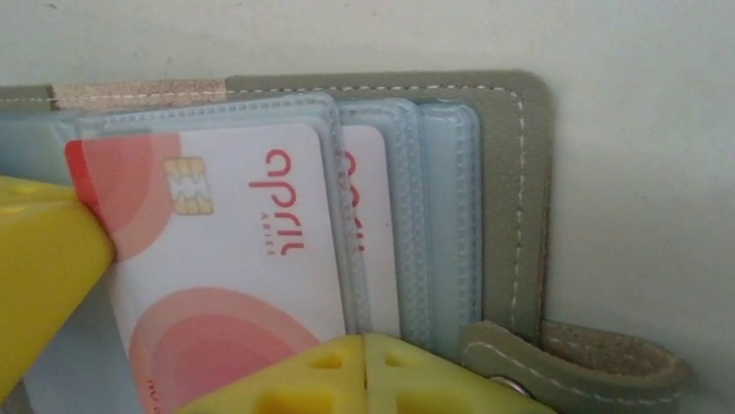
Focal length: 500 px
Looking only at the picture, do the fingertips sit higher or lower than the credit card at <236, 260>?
In the picture, the fingertips appear lower than the credit card at <236, 260>.
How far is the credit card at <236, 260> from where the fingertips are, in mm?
It measures 31 millimeters.
